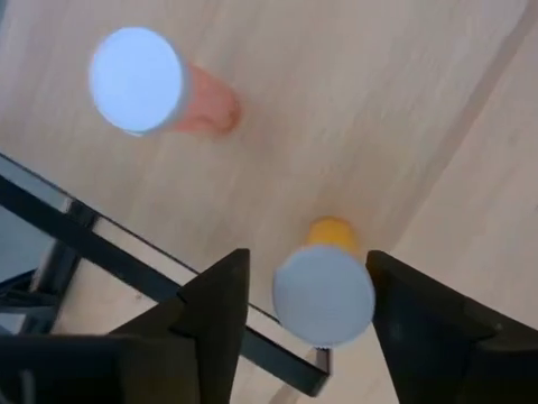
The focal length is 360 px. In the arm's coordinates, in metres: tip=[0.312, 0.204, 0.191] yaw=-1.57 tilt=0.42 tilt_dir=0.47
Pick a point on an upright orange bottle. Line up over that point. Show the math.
Upright orange bottle: at (324, 288)
Going straight down, the gripper lands at: (310, 269)
Offset right in the image ≈ 0.007 m
Offset up in the image ≈ 0.000 m
Image right, in the arm's axes = (cos(yaw), sin(yaw)) = (cos(-1.57), sin(-1.57)) = (0.001, -1.000)
Image up, in the arm's axes = (-sin(yaw), cos(yaw)) = (1.000, 0.001)
Move = offset right * image right + offset up * image up = 0.007 * (0.001, -1.000) + 0.000 * (1.000, 0.001) = (0.000, -0.007) m
Target = tip + move = (0.312, 0.204) + (0.000, -0.007) = (0.312, 0.197) m
Length of the move = sqrt(0.000^2 + (-0.007)^2) = 0.007 m
Lined up before moving (within 0.02 m)? 0.007 < 0.02, so yes
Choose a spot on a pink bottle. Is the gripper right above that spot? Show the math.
Pink bottle: at (157, 86)
Going straight down, the gripper lands at: (310, 269)
Offset right in the image ≈ -0.035 m
Offset up in the image ≈ 0.049 m
Image right, in the arm's axes = (cos(yaw), sin(yaw)) = (cos(-1.57), sin(-1.57)) = (0.001, -1.000)
Image up, in the arm's axes = (-sin(yaw), cos(yaw)) = (1.000, 0.001)
Move = offset right * image right + offset up * image up = -0.035 * (0.001, -1.000) + 0.049 * (1.000, 0.001) = (0.049, 0.035) m
Target = tip + move = (0.312, 0.204) + (0.049, 0.035) = (0.361, 0.239) m
Length of the move = sqrt(0.049^2 + 0.035^2) = 0.060 m
Lined up (within 0.02 m)? 0.060 >= 0.02, so no
